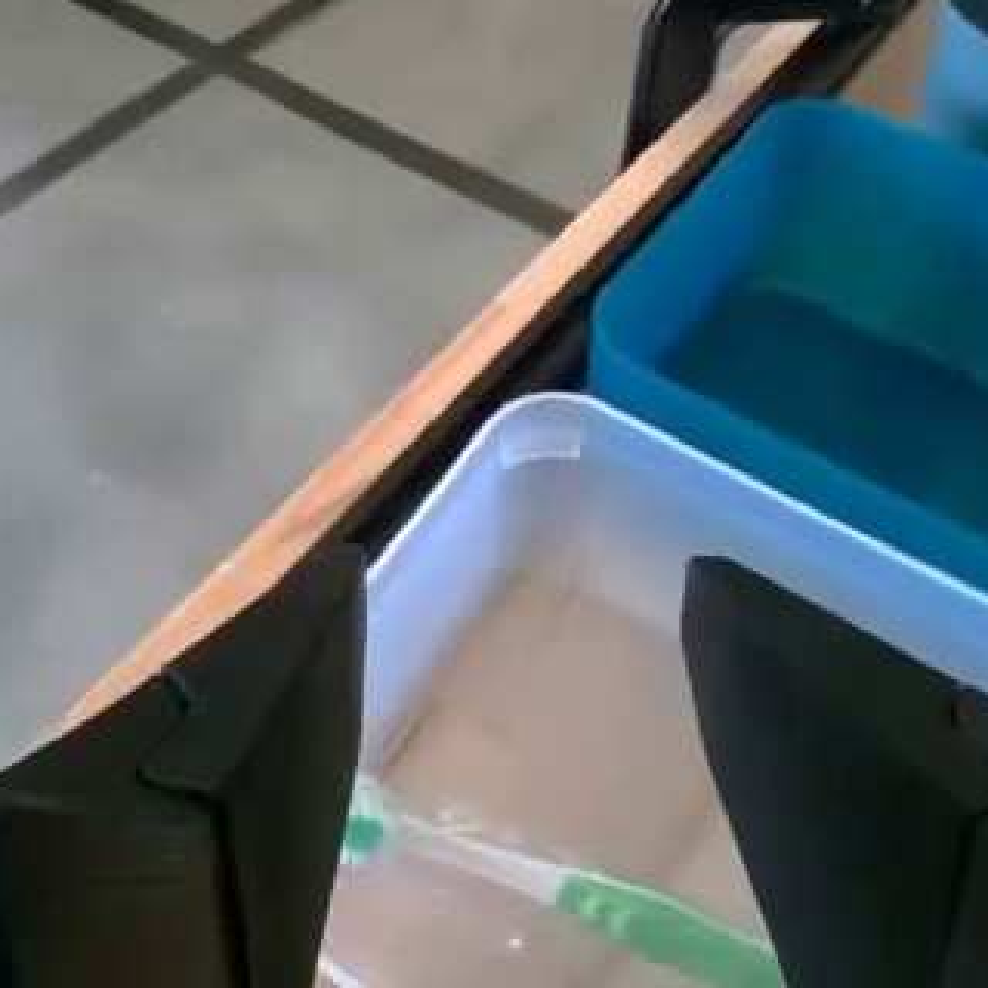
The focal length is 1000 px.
the toothbrush near column 612, row 912 lateral displacement from the gripper axis: 1.1 in to the right
Vertical end effector aim correction toward the toothbrush near column 612, row 912 (wrist cam): Down
the toothbrush near column 612, row 912 camera range: 8.4 in
